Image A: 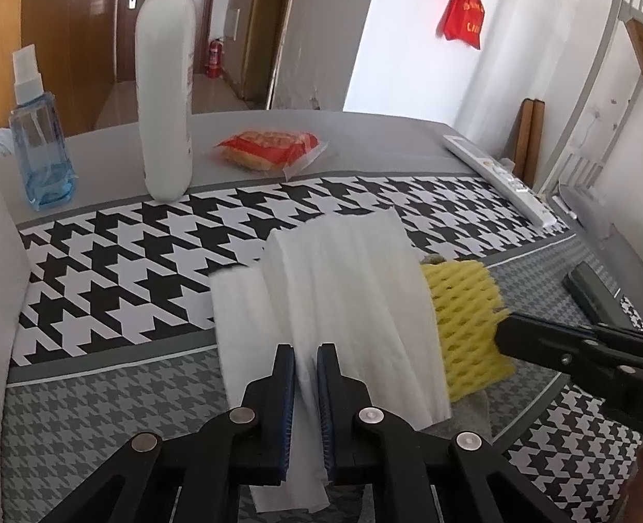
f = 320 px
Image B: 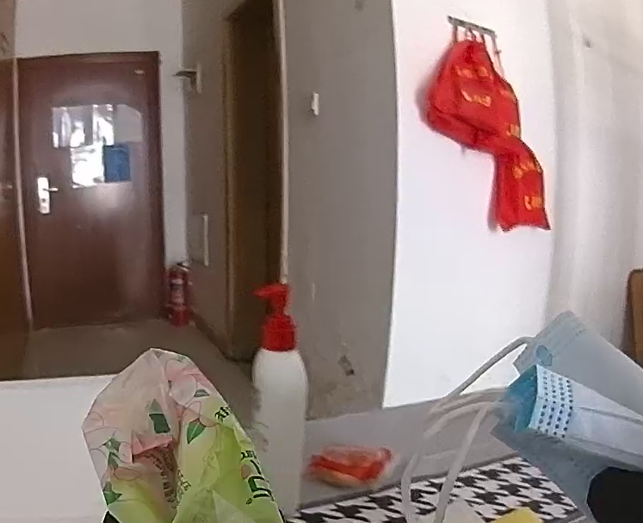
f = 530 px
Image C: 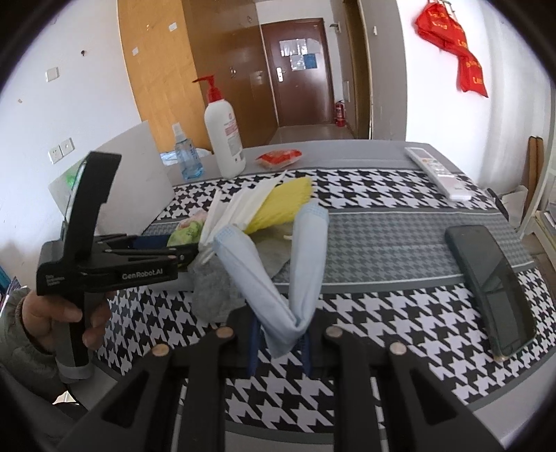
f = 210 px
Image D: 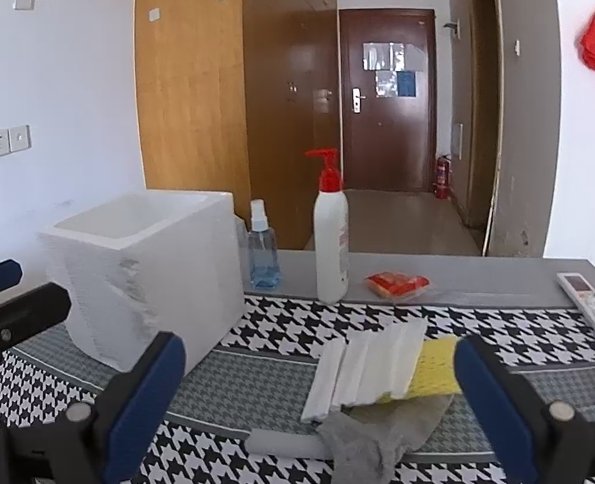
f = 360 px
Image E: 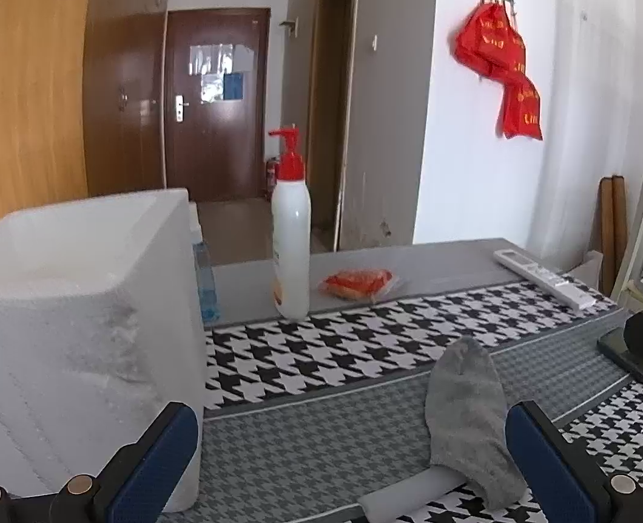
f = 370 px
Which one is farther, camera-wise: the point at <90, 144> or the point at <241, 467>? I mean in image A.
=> The point at <90, 144>.
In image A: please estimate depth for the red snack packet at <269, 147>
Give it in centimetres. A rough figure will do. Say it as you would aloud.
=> Twenty-five centimetres.
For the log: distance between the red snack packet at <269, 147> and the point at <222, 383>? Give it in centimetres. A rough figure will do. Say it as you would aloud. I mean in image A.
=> Nineteen centimetres.
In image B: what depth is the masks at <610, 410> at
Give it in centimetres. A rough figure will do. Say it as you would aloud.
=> Fourteen centimetres.
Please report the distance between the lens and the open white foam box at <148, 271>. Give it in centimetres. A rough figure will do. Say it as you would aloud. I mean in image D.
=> Twenty-nine centimetres.
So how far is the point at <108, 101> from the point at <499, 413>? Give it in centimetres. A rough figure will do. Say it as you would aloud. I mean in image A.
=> Three hundred twenty-one centimetres.
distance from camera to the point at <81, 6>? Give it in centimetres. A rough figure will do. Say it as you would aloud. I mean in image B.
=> Three hundred thirty-four centimetres.
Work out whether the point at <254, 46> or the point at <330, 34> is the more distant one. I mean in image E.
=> The point at <254, 46>.
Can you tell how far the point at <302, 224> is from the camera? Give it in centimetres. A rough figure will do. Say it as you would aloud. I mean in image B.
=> Two hundred eleven centimetres.
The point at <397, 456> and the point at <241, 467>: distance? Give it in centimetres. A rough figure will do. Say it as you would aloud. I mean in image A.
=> Four centimetres.
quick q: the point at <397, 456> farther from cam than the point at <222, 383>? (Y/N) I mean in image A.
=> N.
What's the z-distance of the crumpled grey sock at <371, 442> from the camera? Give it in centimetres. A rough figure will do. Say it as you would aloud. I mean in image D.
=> Twenty-four centimetres.
